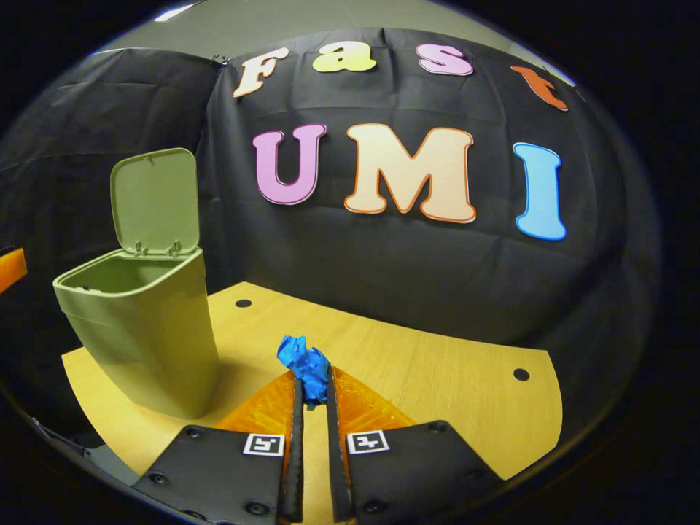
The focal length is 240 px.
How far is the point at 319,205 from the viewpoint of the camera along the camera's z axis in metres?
0.618

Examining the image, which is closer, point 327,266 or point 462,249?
point 462,249

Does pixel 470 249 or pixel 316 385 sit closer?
pixel 316 385

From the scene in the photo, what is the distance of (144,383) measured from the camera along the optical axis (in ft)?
0.578

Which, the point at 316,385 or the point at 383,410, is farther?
the point at 316,385

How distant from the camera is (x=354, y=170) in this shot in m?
0.562

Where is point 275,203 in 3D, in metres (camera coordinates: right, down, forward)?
(-0.214, -0.205, 0.671)

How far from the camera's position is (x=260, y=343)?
451 mm

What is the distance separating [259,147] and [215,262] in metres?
0.512

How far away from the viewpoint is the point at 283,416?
0.077 m

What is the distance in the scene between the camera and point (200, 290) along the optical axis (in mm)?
262

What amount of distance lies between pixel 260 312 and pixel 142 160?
496 millimetres

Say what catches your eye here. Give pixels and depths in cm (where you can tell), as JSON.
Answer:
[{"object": "garbage bin", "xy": [146, 336], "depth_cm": 15.8}, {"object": "crumpled paper", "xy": [305, 363]}, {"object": "bin lid", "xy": [154, 200], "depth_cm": 24.5}, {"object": "desktop", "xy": [430, 372], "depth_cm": 40.4}]

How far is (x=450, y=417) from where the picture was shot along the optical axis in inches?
11.08

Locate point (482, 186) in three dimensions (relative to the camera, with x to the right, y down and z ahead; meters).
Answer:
(0.304, -0.198, 0.460)

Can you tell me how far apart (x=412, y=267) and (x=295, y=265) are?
0.333m

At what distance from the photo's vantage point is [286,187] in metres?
0.645

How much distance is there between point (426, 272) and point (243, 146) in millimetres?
719
